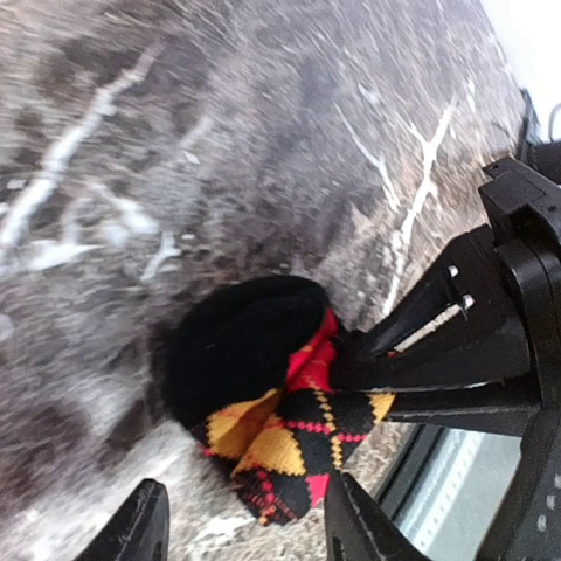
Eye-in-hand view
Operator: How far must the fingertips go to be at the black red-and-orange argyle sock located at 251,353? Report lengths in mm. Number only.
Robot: 54
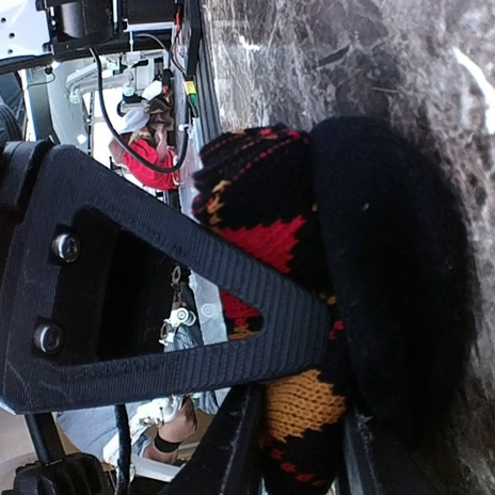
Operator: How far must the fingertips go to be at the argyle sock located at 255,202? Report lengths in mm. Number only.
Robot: 43
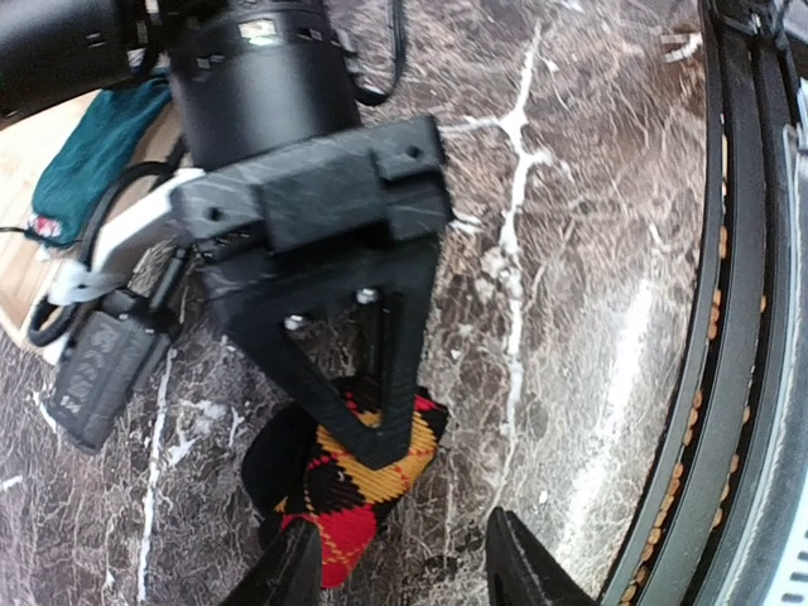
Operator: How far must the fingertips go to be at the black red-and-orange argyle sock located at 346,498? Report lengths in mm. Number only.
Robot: 51
